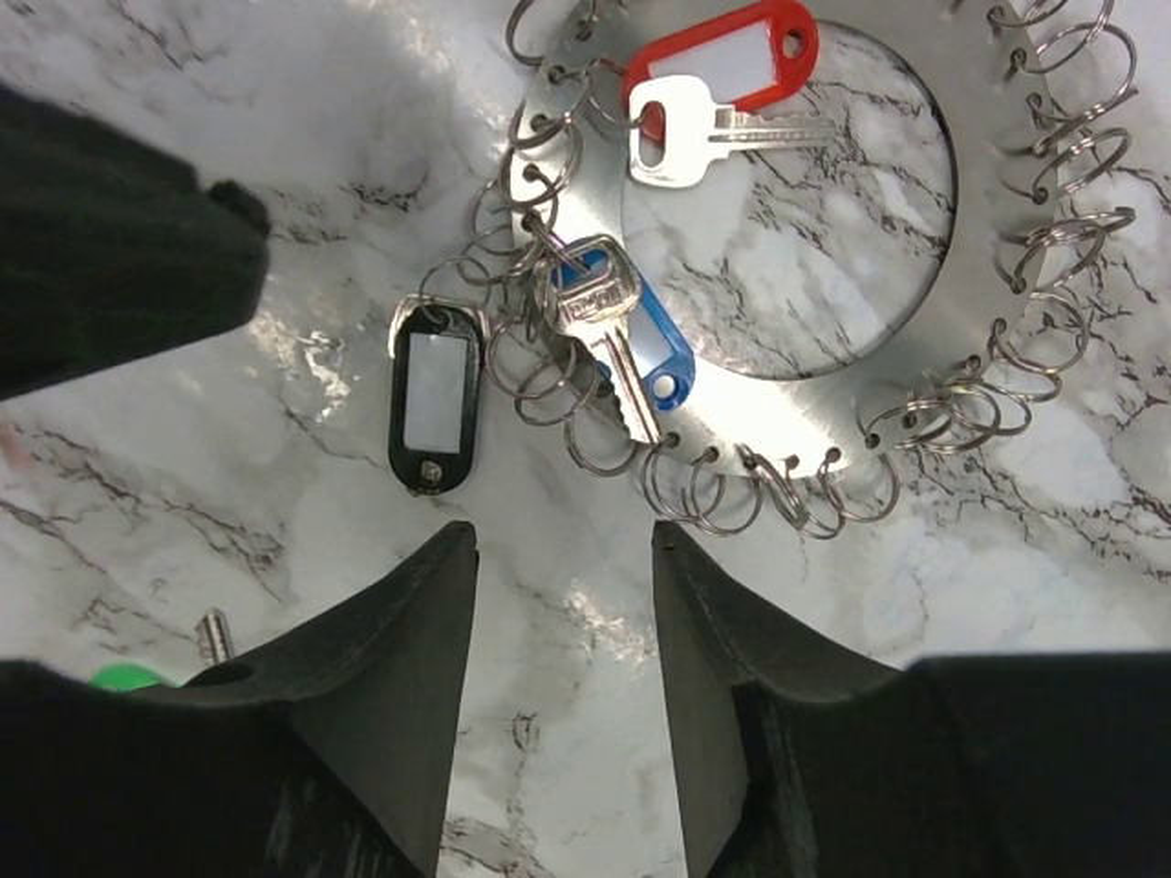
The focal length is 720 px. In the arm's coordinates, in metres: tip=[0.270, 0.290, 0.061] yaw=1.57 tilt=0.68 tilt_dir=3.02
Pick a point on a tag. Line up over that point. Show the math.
Tag: pixel (436, 337)
Going straight down, the gripper lands at: (552, 482)
Offset right in the picture ≈ -0.028 m
Offset up in the picture ≈ 0.040 m
Picture right, in the arm's axes = (cos(yaw), sin(yaw)) = (cos(1.57), sin(1.57)) = (0.001, 1.000)
Picture up, in the arm's axes = (-sin(yaw), cos(yaw)) = (-1.000, 0.001)
Move = offset right * picture right + offset up * picture up = -0.028 * (0.001, 1.000) + 0.040 * (-1.000, 0.001) = (-0.040, -0.028) m
Target = tip + move = (0.270, 0.290) + (-0.040, -0.028) = (0.230, 0.262) m
Distance to move = sqrt((-0.040)^2 + (-0.028)^2) = 0.049 m
Lined up before the move (within 0.02 m)? 0.049 >= 0.02, so no
